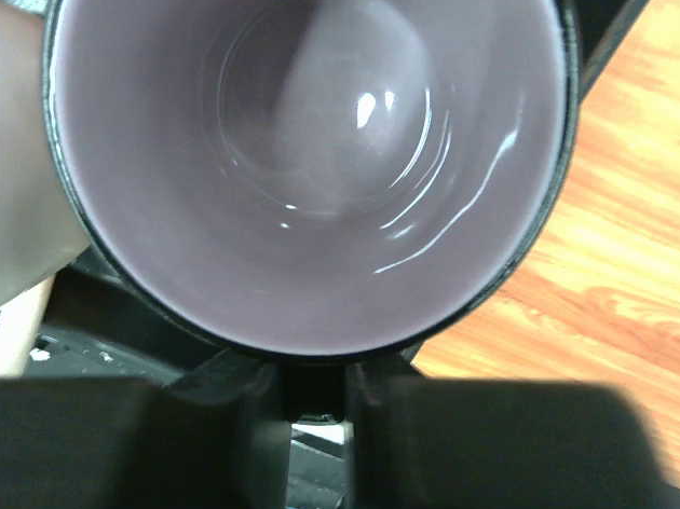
How far apart, point to point, are the point at (493, 232) and the point at (559, 82) (cm)? Round it.
3 cm
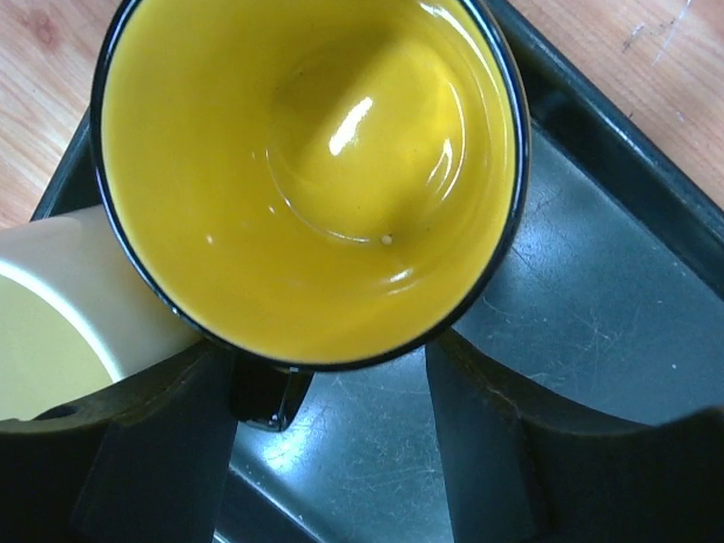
How far apart, point to point, are the point at (332, 293) and the point at (87, 258) (cm)? Round it.
6 cm
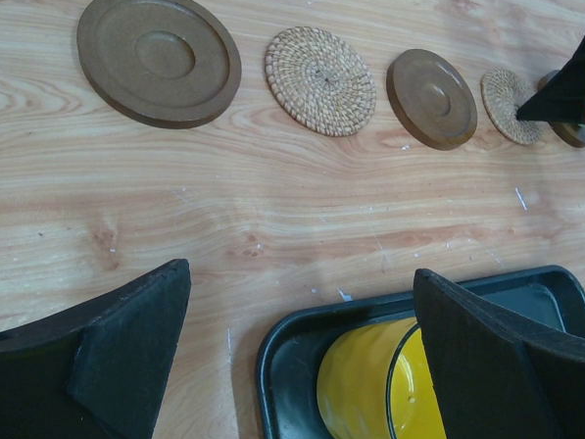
How far apart, point to point, are the point at (515, 137) and the point at (469, 425) (cm)? Round it.
42 cm
